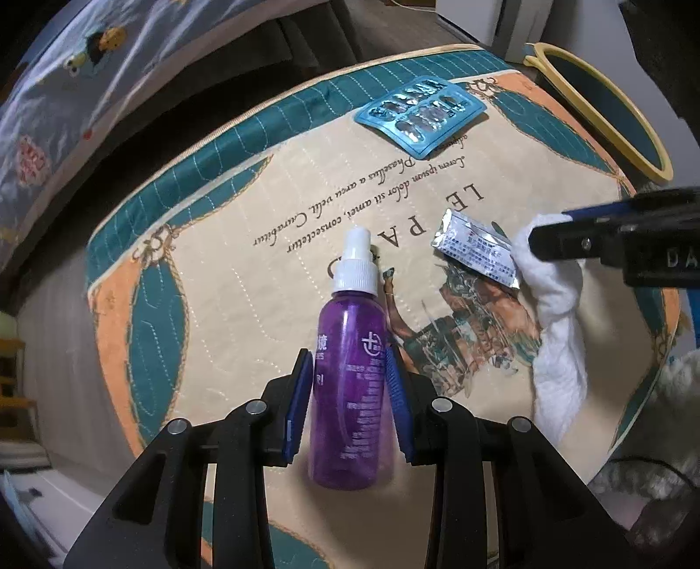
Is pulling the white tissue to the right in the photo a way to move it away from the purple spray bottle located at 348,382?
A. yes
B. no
A. yes
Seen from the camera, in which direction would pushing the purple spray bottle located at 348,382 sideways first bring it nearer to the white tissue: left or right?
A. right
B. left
A. right
